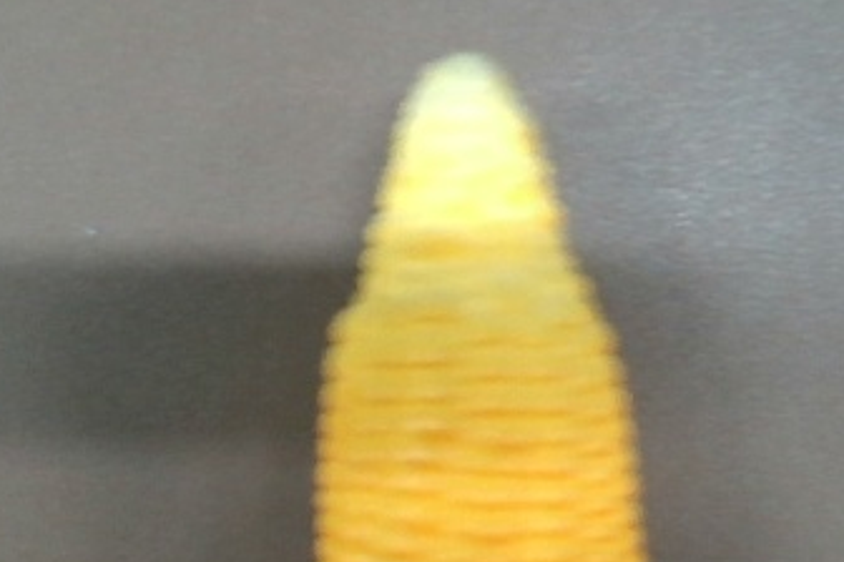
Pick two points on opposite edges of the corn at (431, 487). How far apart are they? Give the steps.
Real span ≈ 4.3 cm
Endpoints: (316, 491), (640, 482)
Apparent span = √((640 - 316)² + (491 - 482)²) = 324 px
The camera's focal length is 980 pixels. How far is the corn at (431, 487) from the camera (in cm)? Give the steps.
Depth = focal length · real span / apparent span = 980 · 4.3 / 324 = 13.0 cm
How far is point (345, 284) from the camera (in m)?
0.150
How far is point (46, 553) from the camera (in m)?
0.156
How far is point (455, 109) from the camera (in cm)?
13.8
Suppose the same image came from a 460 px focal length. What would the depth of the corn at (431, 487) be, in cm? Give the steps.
Depth = focal length · real span / apparent span = 460 · 4.3 / 324 = 6.1 cm
